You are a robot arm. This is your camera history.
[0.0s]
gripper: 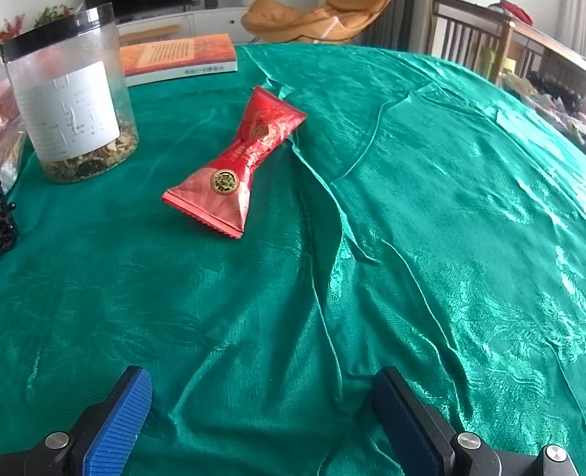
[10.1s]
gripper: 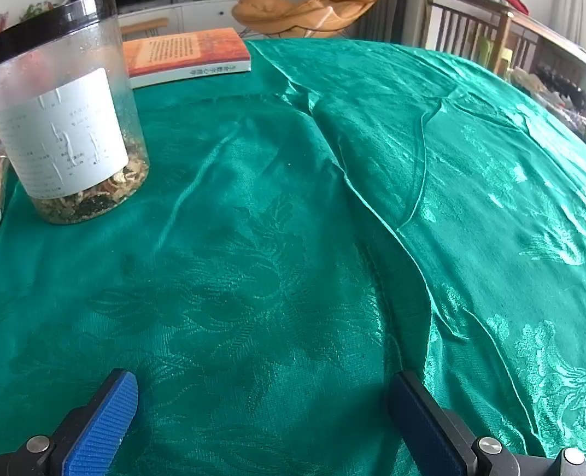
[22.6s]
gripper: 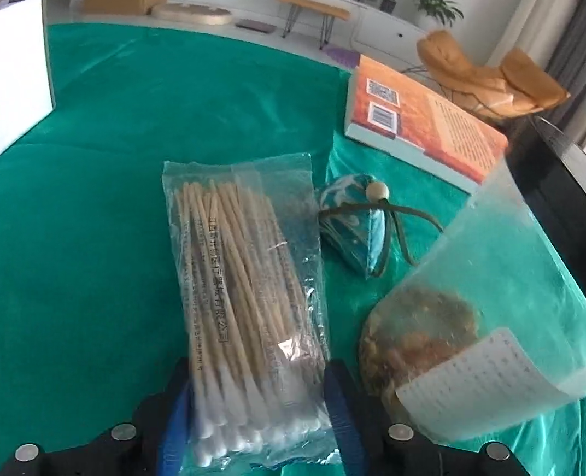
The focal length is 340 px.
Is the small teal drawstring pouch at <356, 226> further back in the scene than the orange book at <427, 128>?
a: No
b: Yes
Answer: a
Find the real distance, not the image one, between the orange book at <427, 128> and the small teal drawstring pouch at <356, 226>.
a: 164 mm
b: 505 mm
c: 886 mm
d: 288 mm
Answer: a
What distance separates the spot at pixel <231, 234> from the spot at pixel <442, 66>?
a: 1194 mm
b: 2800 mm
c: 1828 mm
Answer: c
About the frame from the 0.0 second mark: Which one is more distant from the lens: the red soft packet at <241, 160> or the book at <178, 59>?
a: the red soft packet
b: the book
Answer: b
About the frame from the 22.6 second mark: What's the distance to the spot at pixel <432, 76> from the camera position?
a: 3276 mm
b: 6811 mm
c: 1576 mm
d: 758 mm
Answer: c
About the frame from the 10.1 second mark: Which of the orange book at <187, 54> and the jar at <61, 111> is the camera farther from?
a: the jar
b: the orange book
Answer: b
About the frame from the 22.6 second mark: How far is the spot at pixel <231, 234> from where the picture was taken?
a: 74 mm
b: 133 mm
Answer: b
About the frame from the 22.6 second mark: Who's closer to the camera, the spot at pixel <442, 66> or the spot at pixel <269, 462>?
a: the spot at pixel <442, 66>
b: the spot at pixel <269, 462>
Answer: b
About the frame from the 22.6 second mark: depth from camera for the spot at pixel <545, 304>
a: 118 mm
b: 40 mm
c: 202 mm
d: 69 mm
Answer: d
